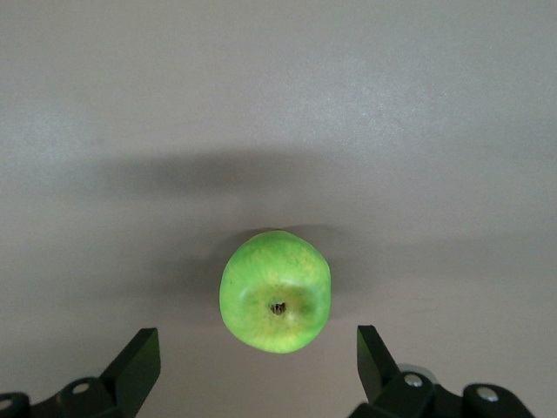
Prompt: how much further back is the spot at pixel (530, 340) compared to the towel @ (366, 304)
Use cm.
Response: I can't find the towel in this picture.

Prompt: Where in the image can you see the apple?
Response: (276, 290)

